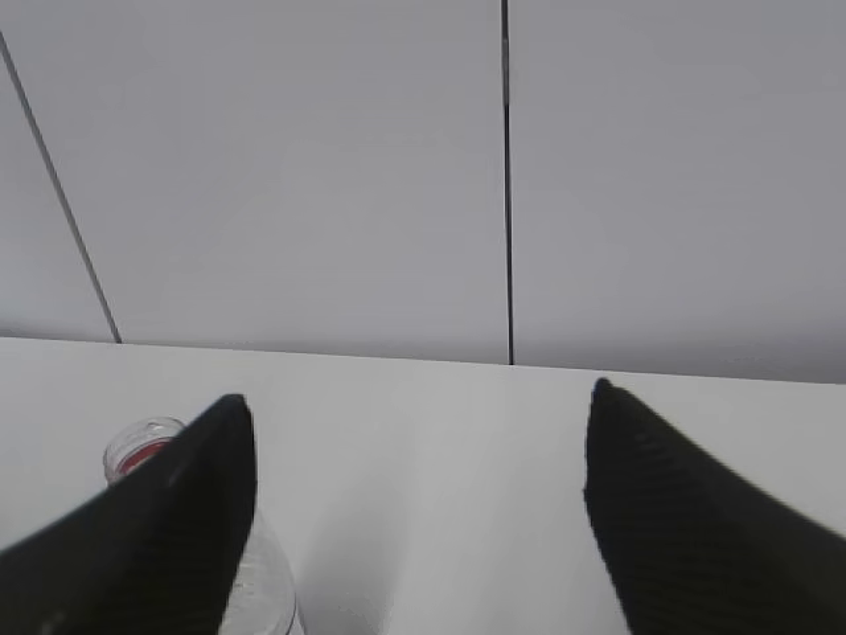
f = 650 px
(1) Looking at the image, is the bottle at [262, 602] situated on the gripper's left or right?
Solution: Left.
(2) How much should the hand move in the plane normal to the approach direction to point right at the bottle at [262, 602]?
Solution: Left: 6.1 cm, down: 14.4 cm.
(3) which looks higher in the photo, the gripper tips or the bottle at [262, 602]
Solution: The gripper tips.
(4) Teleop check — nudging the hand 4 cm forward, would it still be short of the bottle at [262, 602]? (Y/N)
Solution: Y.
